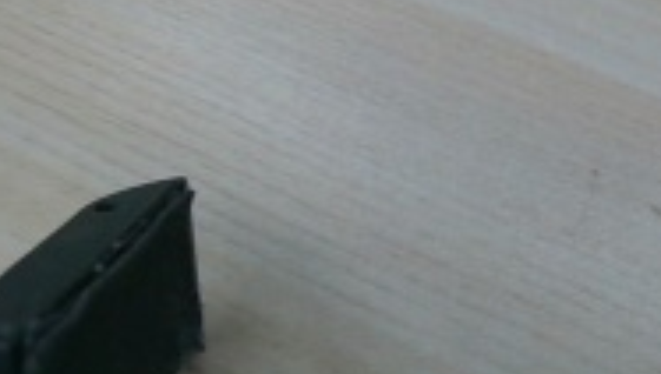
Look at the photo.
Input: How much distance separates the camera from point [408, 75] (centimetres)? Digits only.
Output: 12.1
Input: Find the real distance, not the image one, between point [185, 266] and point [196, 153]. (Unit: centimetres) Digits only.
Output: 3.5
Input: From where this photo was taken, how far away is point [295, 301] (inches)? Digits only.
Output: 4.2
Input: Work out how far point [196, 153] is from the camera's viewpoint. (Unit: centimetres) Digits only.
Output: 11.9
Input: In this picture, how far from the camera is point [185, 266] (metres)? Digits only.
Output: 0.088
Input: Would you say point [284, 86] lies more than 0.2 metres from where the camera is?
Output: no
